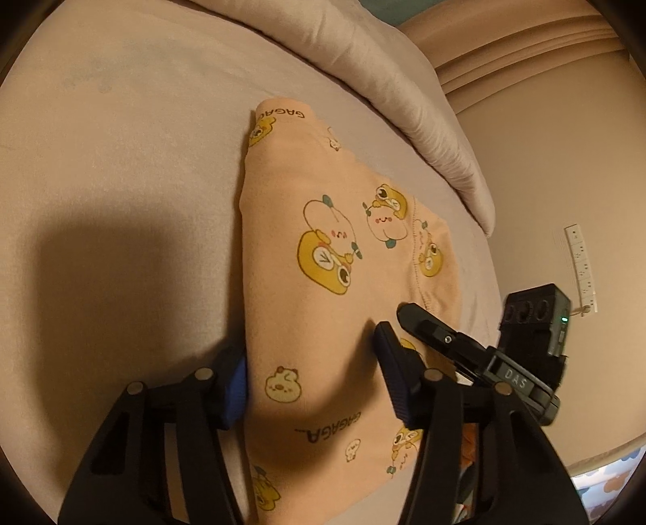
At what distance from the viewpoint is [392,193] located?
17.9cm

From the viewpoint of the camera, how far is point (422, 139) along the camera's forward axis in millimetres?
340

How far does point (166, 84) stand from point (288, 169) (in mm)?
86

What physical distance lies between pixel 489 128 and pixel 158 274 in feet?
5.166

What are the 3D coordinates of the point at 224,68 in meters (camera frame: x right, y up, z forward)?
(-0.068, 0.140, 0.122)

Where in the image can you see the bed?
[121, 141]

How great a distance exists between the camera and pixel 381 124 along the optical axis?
0.951 ft

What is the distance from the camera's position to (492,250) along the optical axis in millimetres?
1081

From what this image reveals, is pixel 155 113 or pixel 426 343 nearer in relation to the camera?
pixel 155 113

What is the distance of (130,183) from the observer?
7.3 cm

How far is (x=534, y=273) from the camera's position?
924 millimetres

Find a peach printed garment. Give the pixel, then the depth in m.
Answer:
(324, 258), 0.108 m

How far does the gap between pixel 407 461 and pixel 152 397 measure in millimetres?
165

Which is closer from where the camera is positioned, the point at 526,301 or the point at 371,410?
the point at 371,410

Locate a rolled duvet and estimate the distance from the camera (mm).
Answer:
(382, 80), 240 mm

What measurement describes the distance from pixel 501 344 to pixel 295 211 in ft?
0.779

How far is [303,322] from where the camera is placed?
0.093 m

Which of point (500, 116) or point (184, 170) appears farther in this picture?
point (500, 116)

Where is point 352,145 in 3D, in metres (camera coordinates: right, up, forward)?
(0.027, 0.113, 0.207)

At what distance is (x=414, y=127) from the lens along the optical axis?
314 mm
